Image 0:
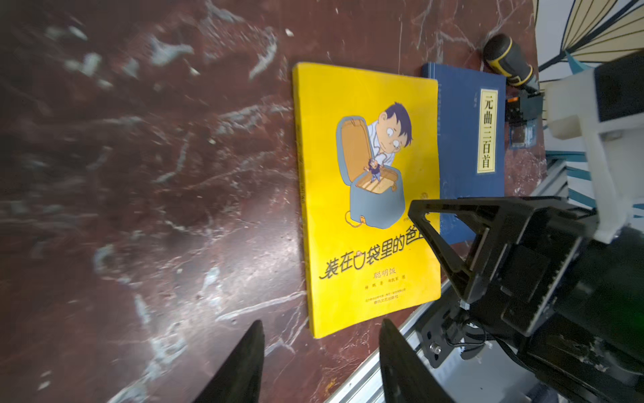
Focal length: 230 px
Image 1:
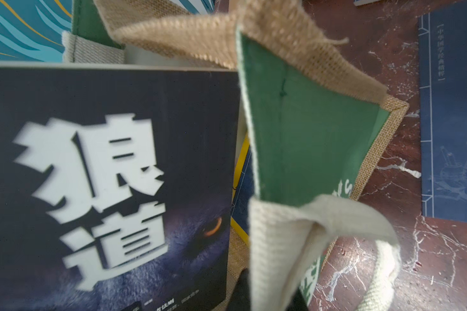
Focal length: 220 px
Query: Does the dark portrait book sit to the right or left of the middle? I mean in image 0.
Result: Right
